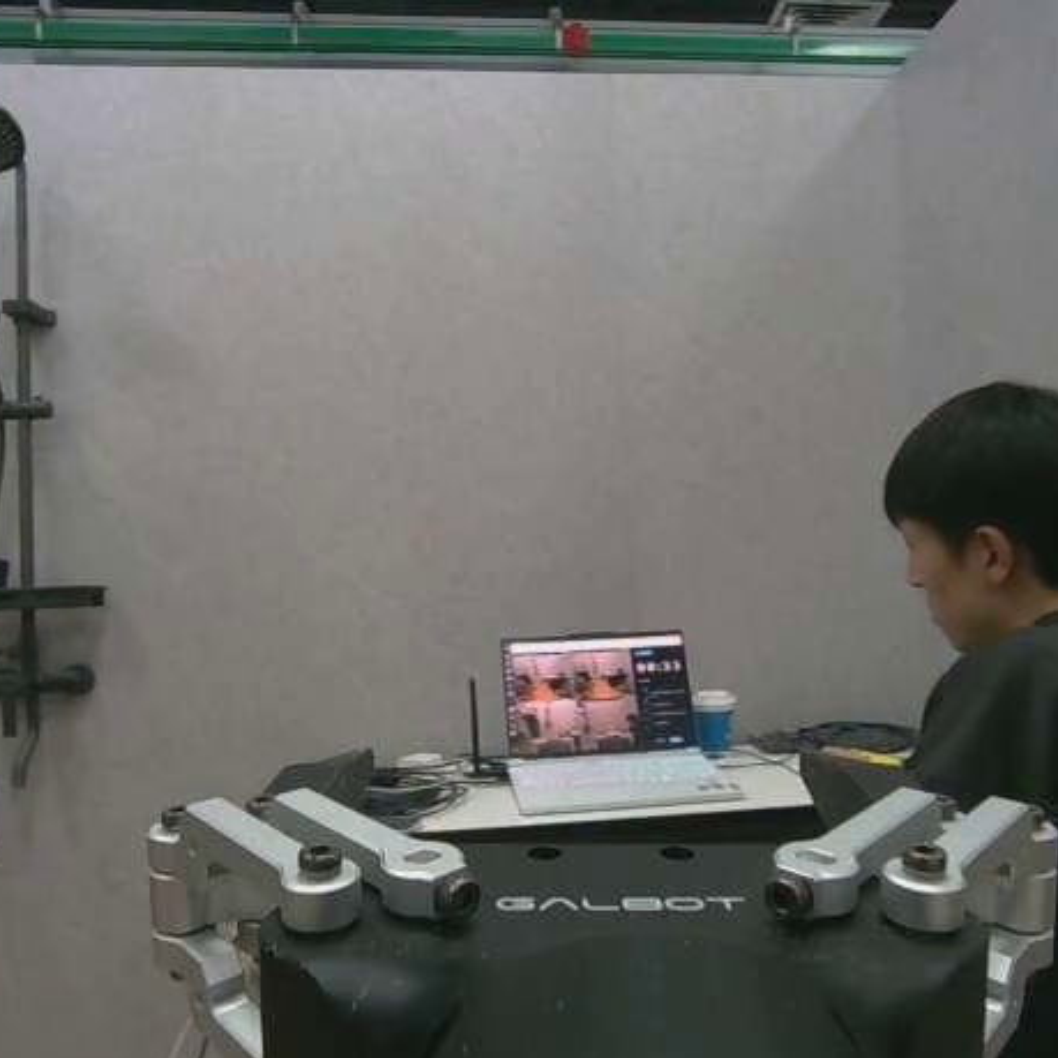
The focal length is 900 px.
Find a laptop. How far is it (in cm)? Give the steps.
Pixel: (598, 713)
Edge pixels: (508, 728), (692, 714)
Apparent size = sqrt((692 - 508)^2 + (728 - 714)^2) = 185 px
Physical size ≈ 33.9 cm
Distance = focal length * physical size / apparent size = 900 * 33.9 / 185 = 164.9 cm
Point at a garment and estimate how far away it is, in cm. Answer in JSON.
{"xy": [1013, 727], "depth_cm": 69.4}
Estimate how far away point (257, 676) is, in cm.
180.3
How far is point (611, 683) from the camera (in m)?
1.671
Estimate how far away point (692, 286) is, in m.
1.922
